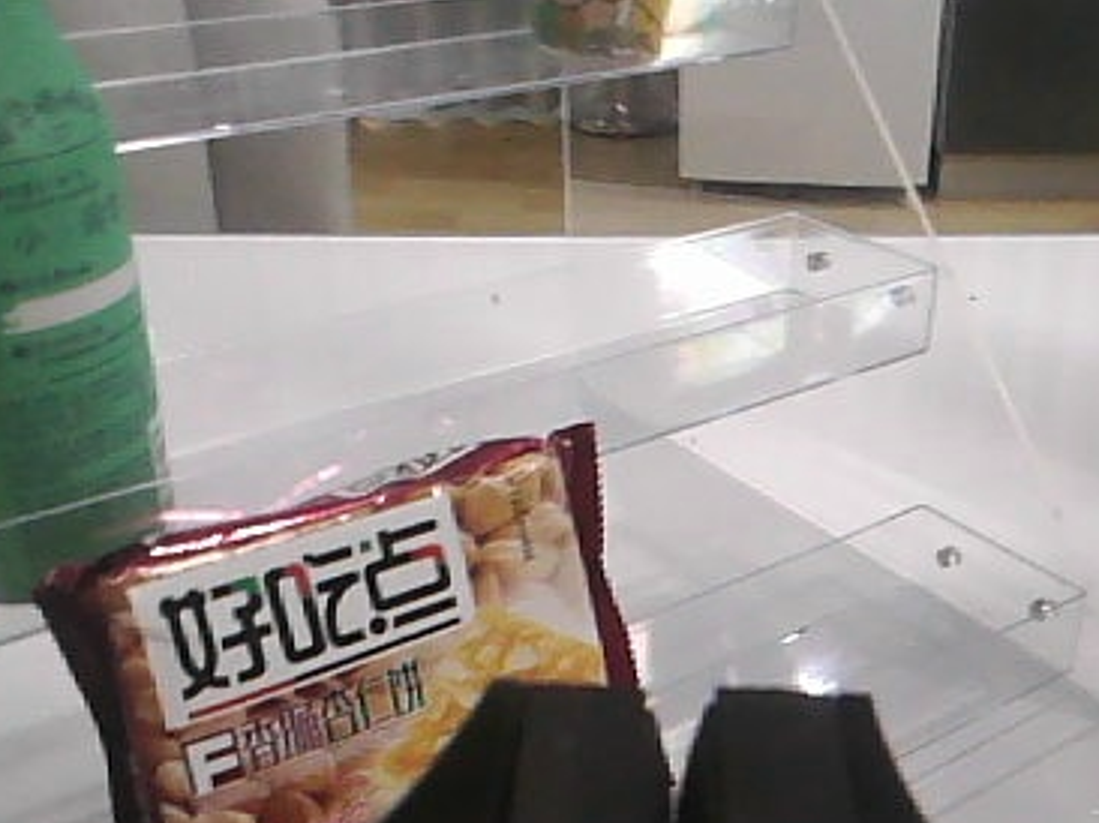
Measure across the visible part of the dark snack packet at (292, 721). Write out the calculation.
Physical size ≈ 13.6 cm
Endpoints: (109, 778), (620, 621)
Size in pixels = √((620 - 109)² + (778 - 621)²) = 535 px
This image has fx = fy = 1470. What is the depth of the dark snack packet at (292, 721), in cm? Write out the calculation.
Depth = focal length × physical size / size in pixels = 1470 × 13.6 / 535 = 37.4 cm
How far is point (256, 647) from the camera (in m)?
0.342
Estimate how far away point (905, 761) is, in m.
0.477
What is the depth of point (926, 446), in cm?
67.9
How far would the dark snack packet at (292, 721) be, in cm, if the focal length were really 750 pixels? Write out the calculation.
Depth = focal length × physical size / size in pixels = 750 × 13.6 / 535 = 19.1 cm
